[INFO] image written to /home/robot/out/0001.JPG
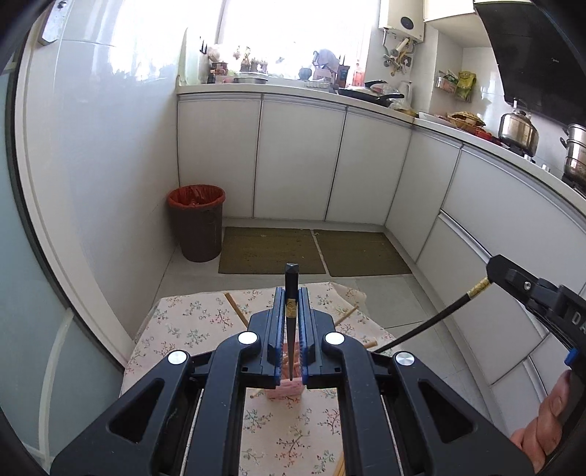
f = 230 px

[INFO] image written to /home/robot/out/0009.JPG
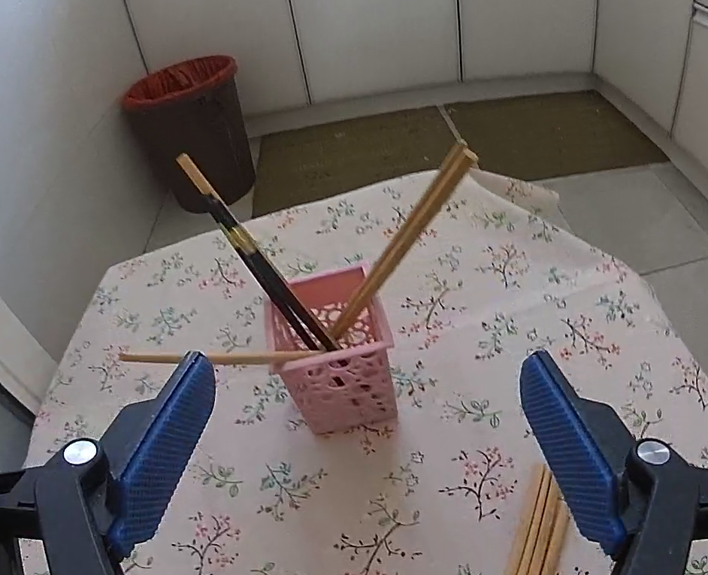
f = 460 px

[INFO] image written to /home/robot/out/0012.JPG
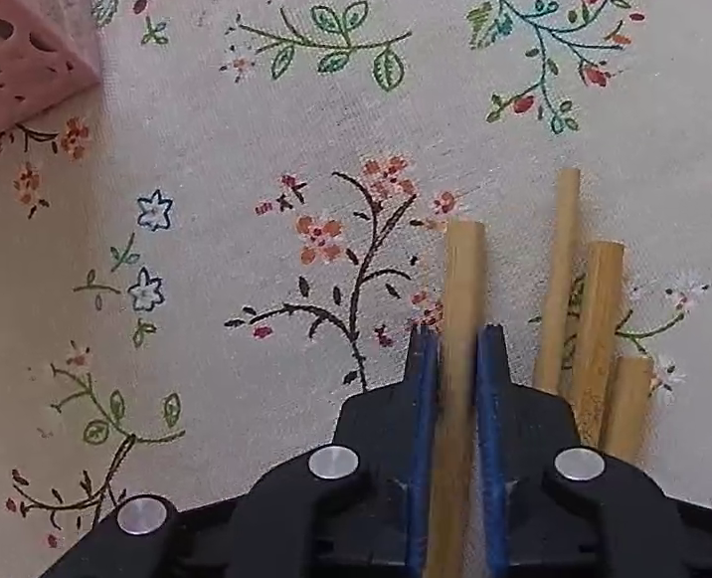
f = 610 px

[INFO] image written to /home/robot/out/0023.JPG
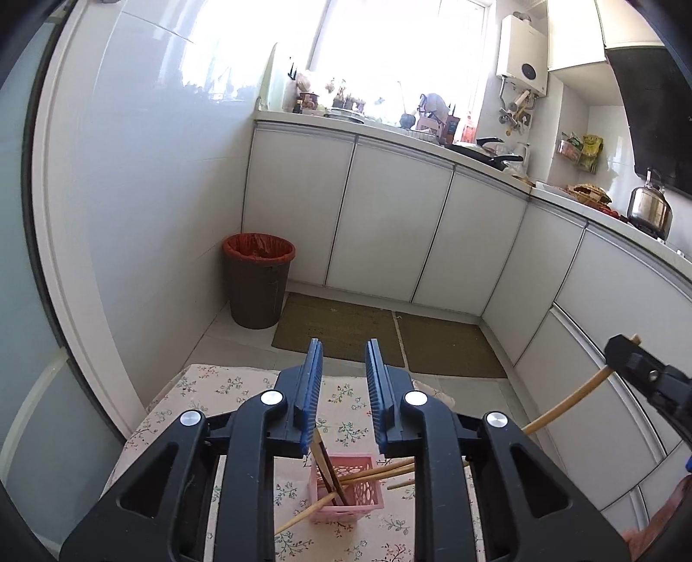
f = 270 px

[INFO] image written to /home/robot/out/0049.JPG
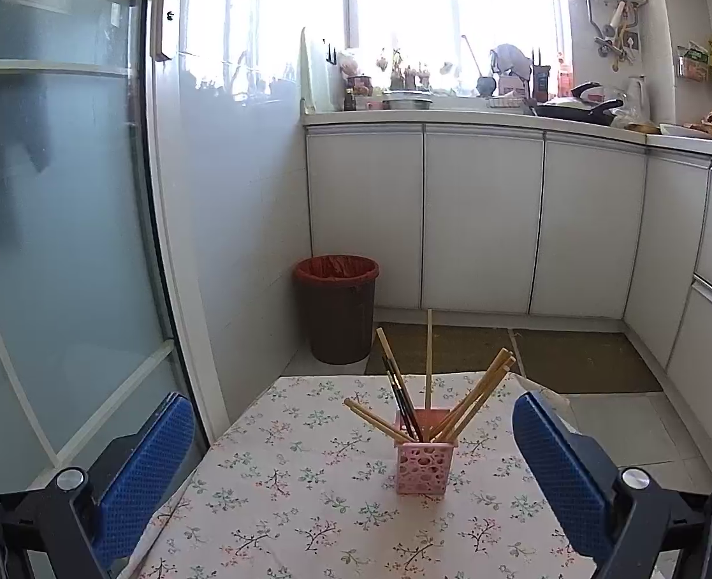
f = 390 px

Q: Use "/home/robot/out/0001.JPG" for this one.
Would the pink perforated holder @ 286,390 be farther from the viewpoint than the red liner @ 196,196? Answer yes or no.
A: no
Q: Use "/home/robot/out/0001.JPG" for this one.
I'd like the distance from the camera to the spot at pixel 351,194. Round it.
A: Looks like 120 centimeters.
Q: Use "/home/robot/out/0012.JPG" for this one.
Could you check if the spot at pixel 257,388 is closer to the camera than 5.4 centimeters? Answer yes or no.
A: no
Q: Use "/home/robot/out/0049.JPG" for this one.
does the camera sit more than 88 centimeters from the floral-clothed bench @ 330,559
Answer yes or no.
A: no
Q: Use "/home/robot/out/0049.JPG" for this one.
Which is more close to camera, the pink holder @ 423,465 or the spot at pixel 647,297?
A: The pink holder @ 423,465 is nearer the lens.
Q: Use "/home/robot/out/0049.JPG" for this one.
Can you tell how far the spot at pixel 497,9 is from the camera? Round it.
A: I'd estimate 145 centimeters.
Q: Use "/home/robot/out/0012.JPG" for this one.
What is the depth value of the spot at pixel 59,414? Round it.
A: 13 centimeters or so.
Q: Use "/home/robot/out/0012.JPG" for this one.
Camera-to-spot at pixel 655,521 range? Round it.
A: The camera is 7 centimeters from the spot at pixel 655,521.
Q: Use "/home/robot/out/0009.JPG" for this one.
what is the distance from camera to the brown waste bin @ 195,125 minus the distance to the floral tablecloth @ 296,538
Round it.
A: 56 centimeters, approximately.
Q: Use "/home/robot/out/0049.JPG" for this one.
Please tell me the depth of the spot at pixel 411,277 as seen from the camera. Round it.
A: Depth: 138 centimeters.
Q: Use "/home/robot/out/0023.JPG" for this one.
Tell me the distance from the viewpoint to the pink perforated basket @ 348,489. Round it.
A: Approximately 27 centimeters.
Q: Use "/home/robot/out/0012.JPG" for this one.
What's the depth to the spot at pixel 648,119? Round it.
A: Its depth is about 13 centimeters.
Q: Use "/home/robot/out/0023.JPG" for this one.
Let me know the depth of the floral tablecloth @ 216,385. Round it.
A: Somewhere near 41 centimeters.
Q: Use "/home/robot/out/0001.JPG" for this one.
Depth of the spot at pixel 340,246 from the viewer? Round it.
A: 124 centimeters.
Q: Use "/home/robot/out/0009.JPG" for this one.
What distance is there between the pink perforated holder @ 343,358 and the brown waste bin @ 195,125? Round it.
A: Best guess: 75 centimeters.
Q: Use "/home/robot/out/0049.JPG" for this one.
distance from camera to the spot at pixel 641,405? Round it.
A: Estimated at 91 centimeters.
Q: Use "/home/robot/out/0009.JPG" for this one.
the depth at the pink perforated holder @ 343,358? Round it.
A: The camera is 27 centimeters from the pink perforated holder @ 343,358.
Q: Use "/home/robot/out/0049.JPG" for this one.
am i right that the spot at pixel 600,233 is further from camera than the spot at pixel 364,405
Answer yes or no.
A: yes
